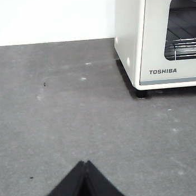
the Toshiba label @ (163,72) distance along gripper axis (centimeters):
27.7
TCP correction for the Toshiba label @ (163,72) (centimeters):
right by 11.6, then up by 0.1
